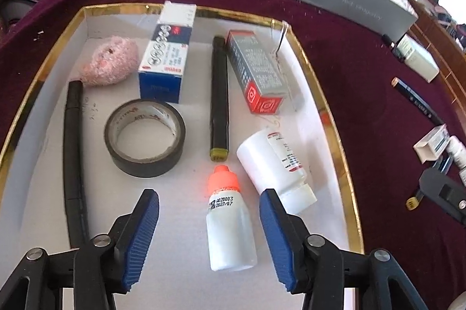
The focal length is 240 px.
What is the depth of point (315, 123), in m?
0.181
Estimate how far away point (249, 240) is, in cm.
12.4
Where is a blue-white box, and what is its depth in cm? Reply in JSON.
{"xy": [167, 56], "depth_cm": 17.7}
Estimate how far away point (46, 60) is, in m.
0.152
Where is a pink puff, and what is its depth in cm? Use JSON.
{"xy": [108, 60], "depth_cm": 17.4}
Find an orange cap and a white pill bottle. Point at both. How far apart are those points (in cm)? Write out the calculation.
Orange cap: at (224, 181), depth ≈ 14.7 cm
White pill bottle: at (278, 168), depth ≈ 14.3 cm
Difference in the image plane ≈ 3.4 cm
Depth difference = 14.7 − 14.3 = 0.4 cm
Distance = √(difference in the image plane² + depth difference²) = √(3.4² + 0.4²) = 3.4 cm
